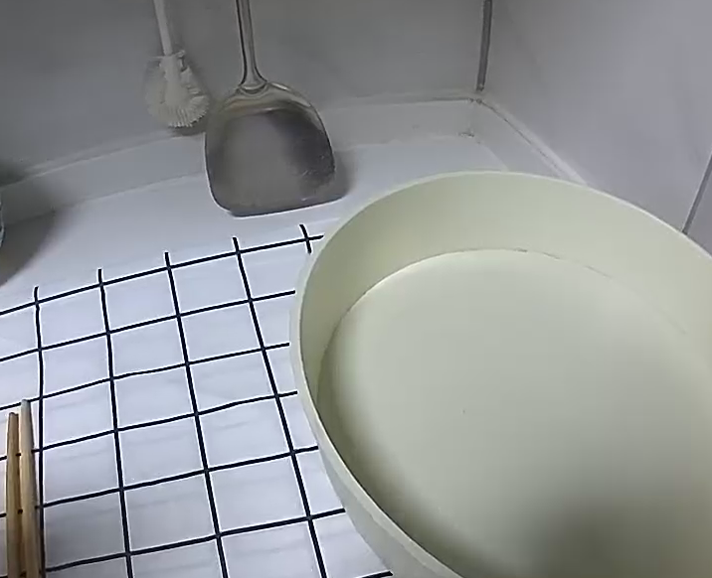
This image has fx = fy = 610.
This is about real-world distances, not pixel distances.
Operator: How far off is the spot at [312, 450] from the spot at [389, 87]?
Robot: 36.0cm
Operator: Tell me how far into the scene the spot at [138, 275] sits, measured from the camera.
Robot: 39.6cm
Operator: Which one's further back, the spot at [312, 450] or the spot at [175, 544]?
Robot: the spot at [312, 450]
Operator: So how far away from us is the spot at [389, 87] in this picture?
Robot: 54.6cm
Operator: At what distance from the camera does the spot at [709, 345] appear?
Robot: 35.8cm
Operator: Is the spot at [13, 197] more distant from the camera than 30cm?
Robot: yep
Operator: How far is the spot at [193, 297] from where the picture was taken?
Robot: 39.2cm
Operator: how far away is the spot at [138, 275] from the spot at [175, 544]
Robot: 19.3cm
